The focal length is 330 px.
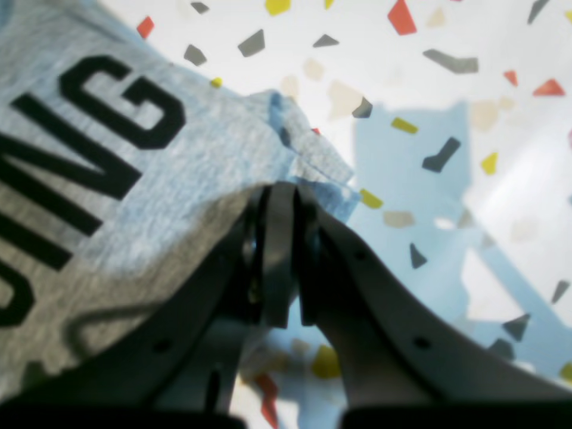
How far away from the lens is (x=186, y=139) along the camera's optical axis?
0.444 feet

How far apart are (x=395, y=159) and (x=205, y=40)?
96 millimetres

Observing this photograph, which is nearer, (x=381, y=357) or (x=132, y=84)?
(x=381, y=357)

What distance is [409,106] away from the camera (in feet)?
0.414

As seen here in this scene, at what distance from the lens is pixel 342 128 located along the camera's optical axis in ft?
0.428

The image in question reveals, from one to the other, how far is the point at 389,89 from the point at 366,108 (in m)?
0.011

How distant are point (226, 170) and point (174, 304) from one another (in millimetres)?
73

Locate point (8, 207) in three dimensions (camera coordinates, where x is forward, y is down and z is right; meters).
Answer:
(0.132, -0.003, -0.112)

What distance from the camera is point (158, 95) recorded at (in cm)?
14.1

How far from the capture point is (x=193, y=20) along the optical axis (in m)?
0.144

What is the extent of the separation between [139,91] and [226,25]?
47 millimetres

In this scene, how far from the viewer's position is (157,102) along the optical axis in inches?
5.51

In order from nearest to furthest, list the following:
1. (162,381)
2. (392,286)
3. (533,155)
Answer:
(162,381) < (392,286) < (533,155)

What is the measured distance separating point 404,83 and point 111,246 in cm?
13.1

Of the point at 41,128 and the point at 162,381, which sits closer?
the point at 162,381

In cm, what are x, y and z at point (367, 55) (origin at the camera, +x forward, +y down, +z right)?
(13.0, -6.3, 3.3)

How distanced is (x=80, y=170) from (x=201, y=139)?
51 mm

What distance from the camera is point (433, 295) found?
12.0cm

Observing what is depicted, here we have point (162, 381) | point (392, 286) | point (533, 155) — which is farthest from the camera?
point (533, 155)

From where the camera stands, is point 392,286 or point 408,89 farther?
point 408,89

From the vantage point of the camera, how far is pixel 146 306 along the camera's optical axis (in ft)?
0.414

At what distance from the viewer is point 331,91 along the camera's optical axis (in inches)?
5.19

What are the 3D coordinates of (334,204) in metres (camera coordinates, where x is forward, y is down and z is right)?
(0.127, -0.004, 0.019)
